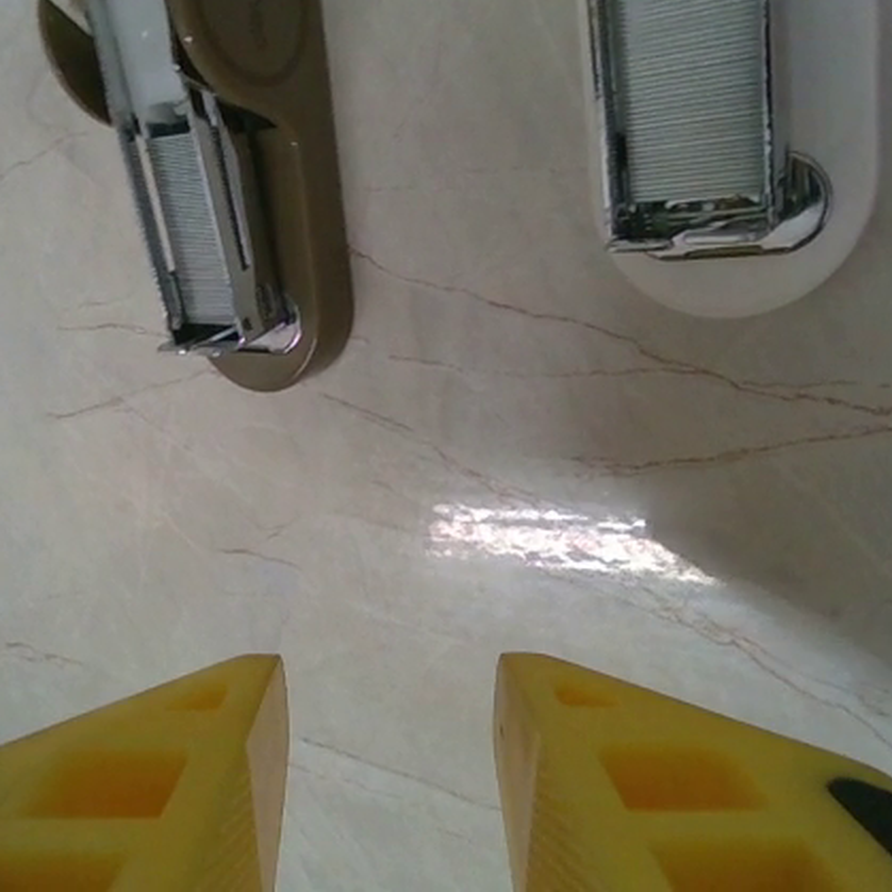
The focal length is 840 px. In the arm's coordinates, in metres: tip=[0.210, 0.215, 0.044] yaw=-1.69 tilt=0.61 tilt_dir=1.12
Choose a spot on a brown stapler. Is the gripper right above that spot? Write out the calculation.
Brown stapler: at (235, 126)
Going straight down, the gripper lands at: (520, 570)
Offset right in the picture ≈ -0.034 m
Offset up in the picture ≈ 0.062 m
Picture right, in the arm's axes = (cos(yaw), sin(yaw)) = (cos(-1.69), sin(-1.69)) = (-0.119, -0.993)
Picture up, in the arm's axes = (-sin(yaw), cos(yaw)) = (0.993, -0.119)
Move = offset right · picture right + offset up · picture up = -0.034 · (-0.119, -0.993) + 0.062 · (0.993, -0.119) = (0.066, 0.026) m
New position = tip + move = (0.210, 0.215) + (0.066, 0.026) = (0.276, 0.241) m
Distance to move = √(0.066² + 0.026²) = 0.071 m
Lined up (within 0.02 m)? 0.071 ≥ 0.02, so no
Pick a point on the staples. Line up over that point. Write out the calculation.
Staples: at (686, 52)
Going straight down, the gripper lands at: (520, 570)
Offset right in the picture ≈ 0.024 m
Offset up in the picture ≈ 0.066 m
Picture right, in the arm's axes = (cos(yaw), sin(yaw)) = (cos(-1.69), sin(-1.69)) = (-0.119, -0.993)
Picture up, in the arm's axes = (-sin(yaw), cos(yaw)) = (0.993, -0.119)
Move = offset right · picture right + offset up · picture up = 0.024 · (-0.119, -0.993) + 0.066 · (0.993, -0.119) = (0.063, -0.032) m
New position = tip + move = (0.210, 0.215) + (0.063, -0.032) = (0.273, 0.183) m
Distance to move = √(0.063² + (-0.032)²) = 0.071 m
Lined up before moving (within 0.02 m)? 0.071 ≥ 0.02, so no
